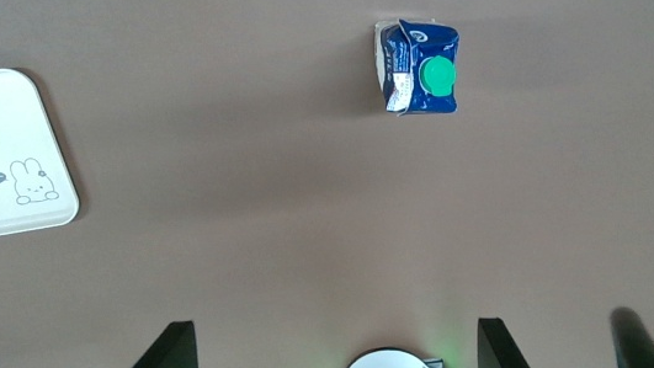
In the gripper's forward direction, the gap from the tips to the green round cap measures 27 cm.
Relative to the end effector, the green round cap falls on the right.
